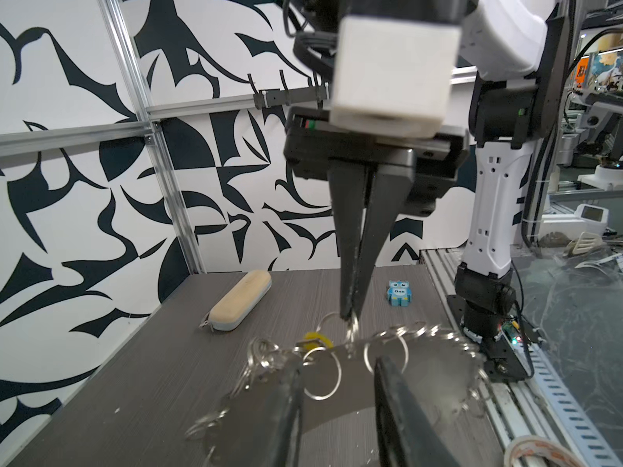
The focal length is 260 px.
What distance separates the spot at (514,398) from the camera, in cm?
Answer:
38.1
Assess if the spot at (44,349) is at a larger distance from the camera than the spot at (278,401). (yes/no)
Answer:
Yes
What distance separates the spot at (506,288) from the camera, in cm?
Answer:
39.8
